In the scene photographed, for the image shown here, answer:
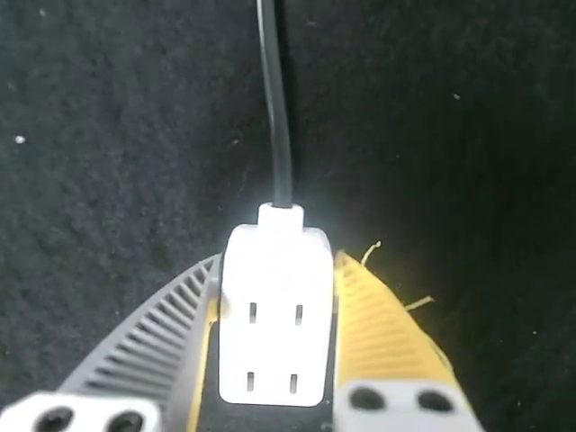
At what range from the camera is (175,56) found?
0.315 feet

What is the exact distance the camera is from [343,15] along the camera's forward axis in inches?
3.63

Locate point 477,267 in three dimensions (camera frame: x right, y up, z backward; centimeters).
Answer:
(5.6, -1.6, -11.6)

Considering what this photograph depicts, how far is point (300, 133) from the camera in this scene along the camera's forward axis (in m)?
0.102

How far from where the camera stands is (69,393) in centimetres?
7.4

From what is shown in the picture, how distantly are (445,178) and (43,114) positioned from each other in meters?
0.102

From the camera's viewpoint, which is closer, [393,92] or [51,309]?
[393,92]

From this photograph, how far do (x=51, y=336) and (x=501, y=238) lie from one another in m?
0.137

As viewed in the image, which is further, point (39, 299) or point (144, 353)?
point (39, 299)

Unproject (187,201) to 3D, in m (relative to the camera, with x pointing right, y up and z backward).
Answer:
(-0.024, 0.002, -0.109)

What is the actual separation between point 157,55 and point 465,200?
3.36 inches

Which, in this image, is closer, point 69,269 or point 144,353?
point 144,353

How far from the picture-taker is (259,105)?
0.328 ft

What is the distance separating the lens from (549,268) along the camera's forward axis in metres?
0.115

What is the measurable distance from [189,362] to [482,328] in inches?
3.48

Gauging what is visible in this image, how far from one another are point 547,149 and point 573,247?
0.100 feet

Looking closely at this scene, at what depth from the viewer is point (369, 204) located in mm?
109

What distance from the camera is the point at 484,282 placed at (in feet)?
0.386

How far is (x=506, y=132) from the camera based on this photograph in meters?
0.102

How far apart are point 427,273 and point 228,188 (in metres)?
0.061

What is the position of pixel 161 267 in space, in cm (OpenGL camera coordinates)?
(-3.3, -1.6, -11.7)
